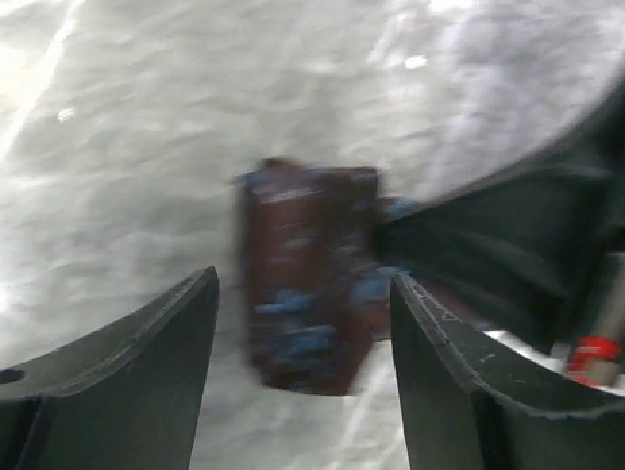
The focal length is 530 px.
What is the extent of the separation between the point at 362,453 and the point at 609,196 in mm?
158

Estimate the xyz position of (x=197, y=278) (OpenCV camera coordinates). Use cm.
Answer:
(-3.0, 1.1, 13.7)

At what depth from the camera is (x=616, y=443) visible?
0.041 meters

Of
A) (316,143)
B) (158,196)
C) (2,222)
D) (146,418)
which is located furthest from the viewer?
(316,143)

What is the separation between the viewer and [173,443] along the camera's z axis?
0.110 meters

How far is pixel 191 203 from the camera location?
19.2 centimetres

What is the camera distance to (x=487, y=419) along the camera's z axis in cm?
6.3

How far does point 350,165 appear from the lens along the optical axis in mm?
221

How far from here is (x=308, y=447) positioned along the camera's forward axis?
22.8cm

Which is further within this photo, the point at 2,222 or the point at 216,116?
the point at 216,116

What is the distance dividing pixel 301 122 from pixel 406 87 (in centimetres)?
5.4

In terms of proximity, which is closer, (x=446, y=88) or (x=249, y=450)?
(x=249, y=450)

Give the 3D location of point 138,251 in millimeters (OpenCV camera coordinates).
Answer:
(-61, 6, 186)

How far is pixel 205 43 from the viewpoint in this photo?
0.617 ft

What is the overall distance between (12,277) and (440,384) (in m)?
0.142

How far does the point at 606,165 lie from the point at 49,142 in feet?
0.560

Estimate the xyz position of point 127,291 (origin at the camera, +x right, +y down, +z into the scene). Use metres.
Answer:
(-0.064, 0.019, 0.186)

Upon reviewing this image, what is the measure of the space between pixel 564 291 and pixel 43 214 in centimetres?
16.9

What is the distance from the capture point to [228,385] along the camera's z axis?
0.208 m

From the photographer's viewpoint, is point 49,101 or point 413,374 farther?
point 49,101

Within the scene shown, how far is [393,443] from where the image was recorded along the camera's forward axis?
250 millimetres

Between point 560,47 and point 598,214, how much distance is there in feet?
0.503

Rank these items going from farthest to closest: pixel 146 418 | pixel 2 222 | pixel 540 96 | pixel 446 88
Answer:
pixel 540 96 > pixel 446 88 > pixel 2 222 > pixel 146 418
